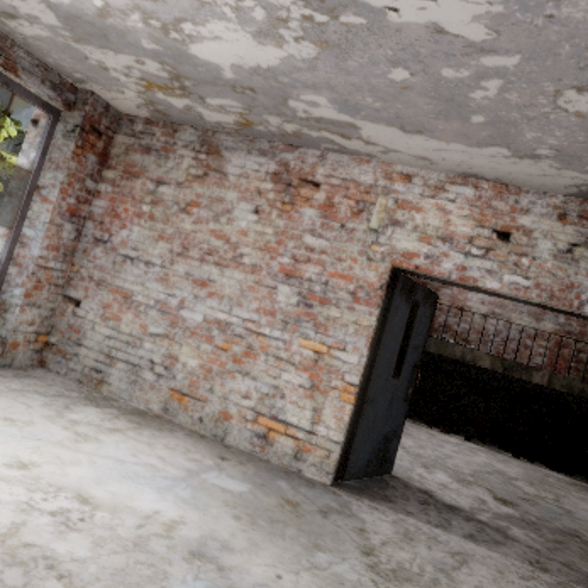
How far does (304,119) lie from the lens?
16.1 ft

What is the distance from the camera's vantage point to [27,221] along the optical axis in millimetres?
5806

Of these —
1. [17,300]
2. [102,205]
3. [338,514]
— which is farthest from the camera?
[102,205]

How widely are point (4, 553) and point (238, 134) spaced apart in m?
4.58

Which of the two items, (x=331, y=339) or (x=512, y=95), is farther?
(x=331, y=339)

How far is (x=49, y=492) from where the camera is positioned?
11.0 ft

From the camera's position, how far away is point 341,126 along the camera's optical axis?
4831 mm

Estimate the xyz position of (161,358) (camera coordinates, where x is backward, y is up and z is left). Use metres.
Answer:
(-5.90, -0.68, 1.46)

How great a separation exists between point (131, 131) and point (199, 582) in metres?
5.05

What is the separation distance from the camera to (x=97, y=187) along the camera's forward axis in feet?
20.8

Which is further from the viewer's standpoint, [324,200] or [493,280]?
[324,200]

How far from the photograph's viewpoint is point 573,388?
38.3 feet

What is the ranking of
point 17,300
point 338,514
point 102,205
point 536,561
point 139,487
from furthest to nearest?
point 102,205 > point 17,300 > point 536,561 > point 338,514 > point 139,487

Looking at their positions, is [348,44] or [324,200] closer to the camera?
[348,44]

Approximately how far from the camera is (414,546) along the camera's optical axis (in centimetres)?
447

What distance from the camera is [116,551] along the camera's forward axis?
2.94 metres

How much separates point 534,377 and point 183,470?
9448 mm

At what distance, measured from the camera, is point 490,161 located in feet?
15.5

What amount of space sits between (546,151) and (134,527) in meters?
3.91

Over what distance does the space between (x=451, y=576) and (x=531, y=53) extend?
351 centimetres

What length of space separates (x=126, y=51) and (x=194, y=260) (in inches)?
90.1

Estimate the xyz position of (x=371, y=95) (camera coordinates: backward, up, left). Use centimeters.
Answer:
(-402, 151, -58)

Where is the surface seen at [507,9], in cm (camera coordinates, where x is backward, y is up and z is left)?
(-264, 141, -104)
